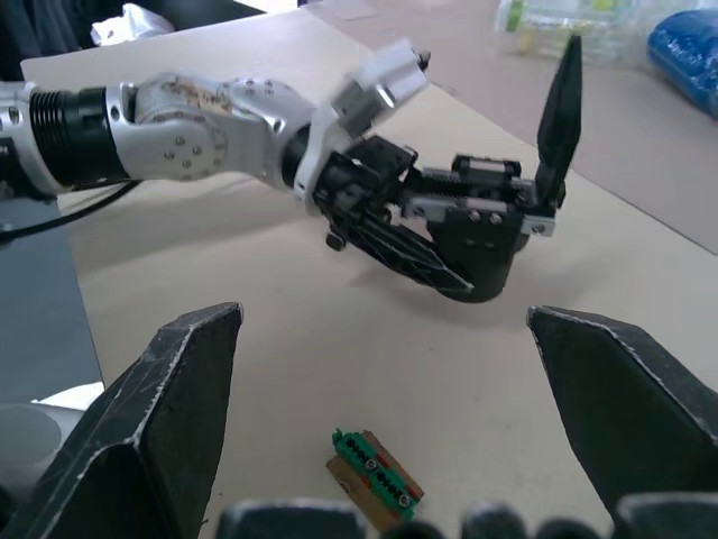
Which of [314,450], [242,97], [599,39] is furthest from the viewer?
[599,39]

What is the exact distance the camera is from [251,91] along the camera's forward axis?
26.9 centimetres

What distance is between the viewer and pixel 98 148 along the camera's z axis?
0.825 feet

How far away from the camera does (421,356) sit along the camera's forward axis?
0.817 feet

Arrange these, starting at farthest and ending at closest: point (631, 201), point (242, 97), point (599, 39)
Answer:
point (599, 39), point (631, 201), point (242, 97)

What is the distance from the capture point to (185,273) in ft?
0.968

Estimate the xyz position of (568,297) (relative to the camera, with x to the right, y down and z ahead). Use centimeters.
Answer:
(13.2, 1.9, 27.9)

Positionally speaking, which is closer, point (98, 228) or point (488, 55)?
point (98, 228)

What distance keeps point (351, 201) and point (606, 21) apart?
46.3 centimetres

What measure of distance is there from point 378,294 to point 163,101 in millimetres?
170

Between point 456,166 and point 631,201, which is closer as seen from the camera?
point 456,166

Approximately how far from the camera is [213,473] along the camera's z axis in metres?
0.079

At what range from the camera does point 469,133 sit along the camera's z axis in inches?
16.54

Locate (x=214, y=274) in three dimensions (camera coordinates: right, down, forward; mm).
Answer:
(-97, 5, 294)

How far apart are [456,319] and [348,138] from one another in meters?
0.124

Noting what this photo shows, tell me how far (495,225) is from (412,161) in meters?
0.065

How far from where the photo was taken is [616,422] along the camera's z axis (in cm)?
7.4

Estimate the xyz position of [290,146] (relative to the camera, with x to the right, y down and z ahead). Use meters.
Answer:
(-0.043, -0.074, 0.272)

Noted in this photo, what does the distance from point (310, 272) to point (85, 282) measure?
14.9cm

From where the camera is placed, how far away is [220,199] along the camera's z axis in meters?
0.349

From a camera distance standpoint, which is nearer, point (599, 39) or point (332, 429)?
point (332, 429)

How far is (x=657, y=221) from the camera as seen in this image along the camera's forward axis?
333 millimetres

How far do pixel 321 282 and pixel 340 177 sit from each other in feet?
0.237
